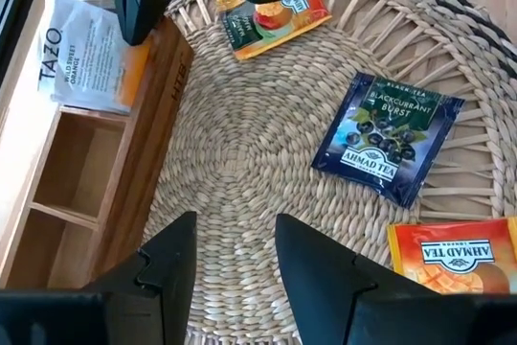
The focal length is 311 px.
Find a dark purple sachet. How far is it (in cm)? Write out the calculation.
Position in the image: (389, 139)
Opposite edges: (362, 183), (411, 86)
Size in pixels = √((411 - 362)² + (183 - 86)²) = 109 px
Actual size ≈ 7.1 cm
Depth = focal length × actual size / size in pixels = 311 × 7.1 / 109 = 20.3 cm
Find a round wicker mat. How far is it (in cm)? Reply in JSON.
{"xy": [251, 164], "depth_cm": 22.7}
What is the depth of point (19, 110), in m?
0.332
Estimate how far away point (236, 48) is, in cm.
25.0
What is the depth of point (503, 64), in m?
0.187
